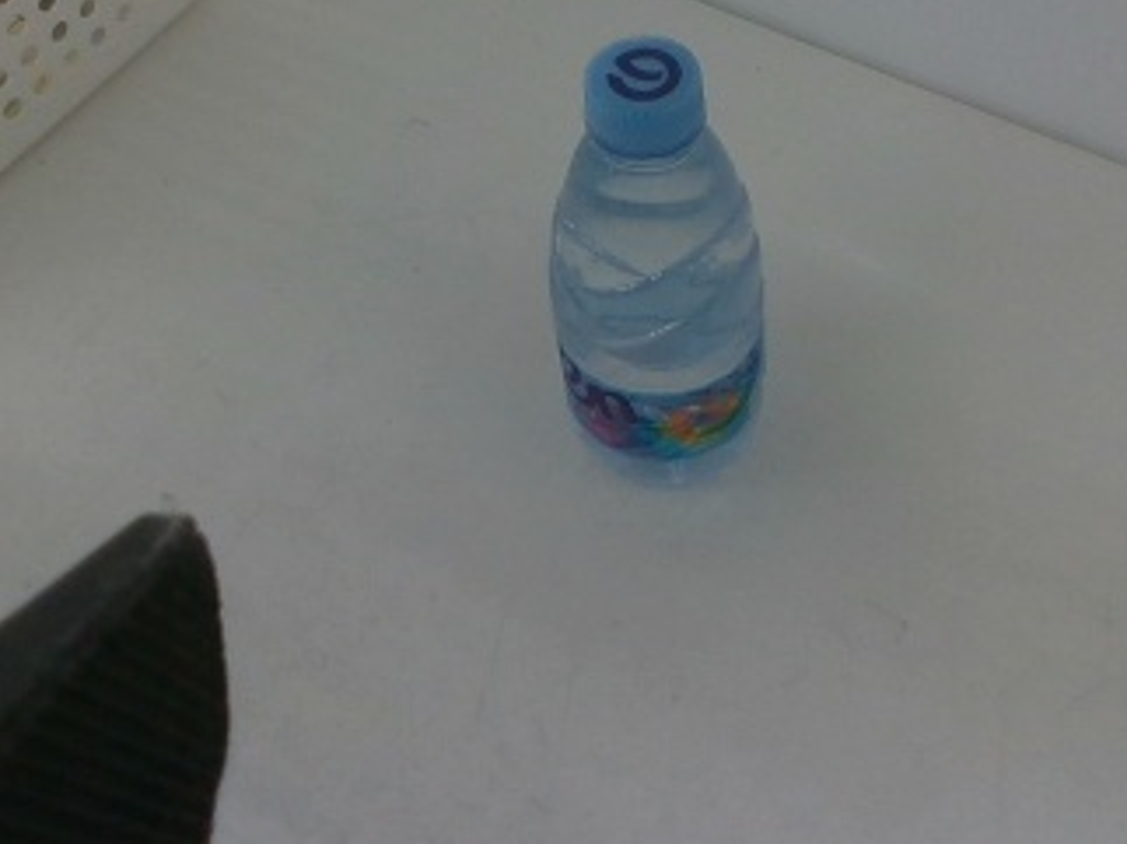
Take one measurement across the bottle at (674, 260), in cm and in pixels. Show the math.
Real size ~ 6.0 cm
Endpoints: (551, 260), (757, 260)
Size in the image = 757 - 551 = 206 px
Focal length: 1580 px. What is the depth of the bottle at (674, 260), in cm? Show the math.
Distance from the camera = focal length * real size / size in the image = 1580 * 6.0 / 206 = 46.0 cm
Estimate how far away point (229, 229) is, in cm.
60.2
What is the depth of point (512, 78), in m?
0.649
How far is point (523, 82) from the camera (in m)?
0.647
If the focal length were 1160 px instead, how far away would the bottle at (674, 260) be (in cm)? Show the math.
Distance from the camera = focal length * real size / size in the image = 1160 * 6.0 / 206 = 33.8 cm
